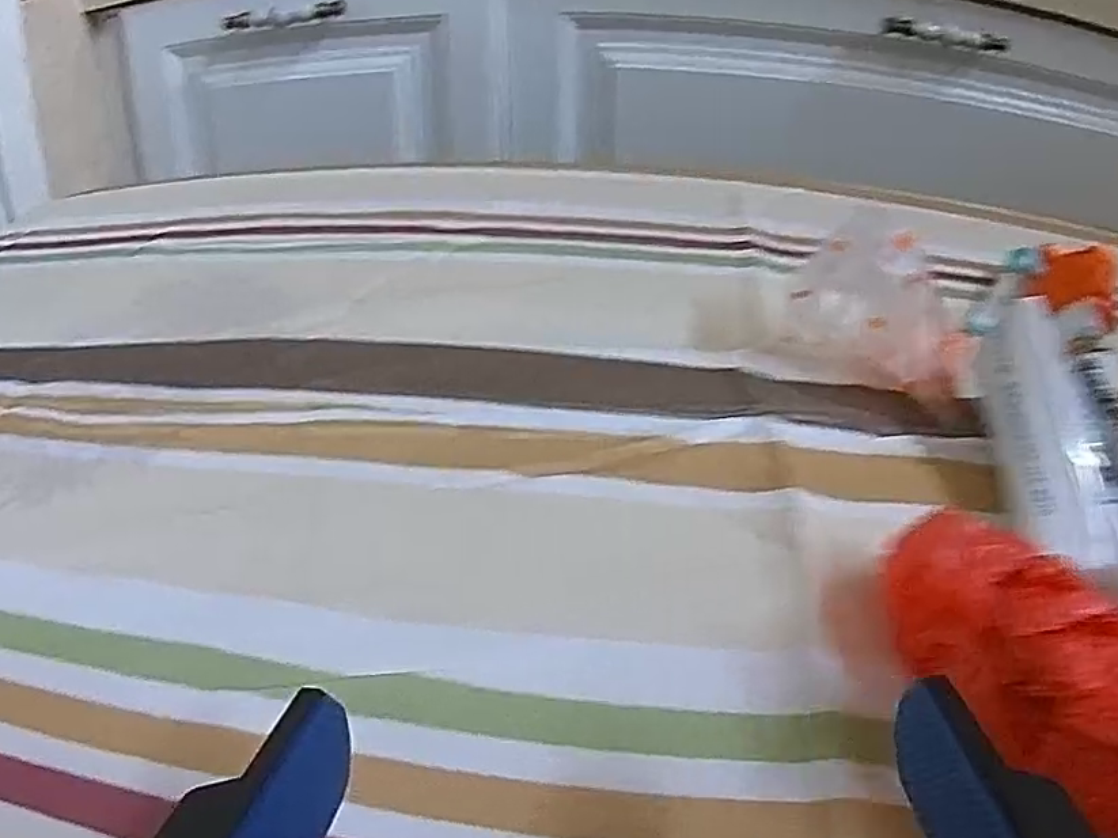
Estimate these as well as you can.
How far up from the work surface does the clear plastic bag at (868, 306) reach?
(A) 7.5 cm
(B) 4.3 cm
B
